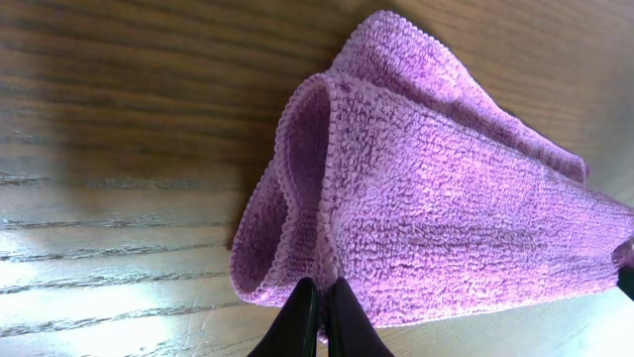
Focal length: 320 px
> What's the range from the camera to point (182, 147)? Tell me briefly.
Point (182, 147) sits about 4.1 inches away.
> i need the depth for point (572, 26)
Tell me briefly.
8.0 inches, roughly.
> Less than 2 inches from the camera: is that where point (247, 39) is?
nope
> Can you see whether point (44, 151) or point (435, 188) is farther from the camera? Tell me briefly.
That's point (435, 188).
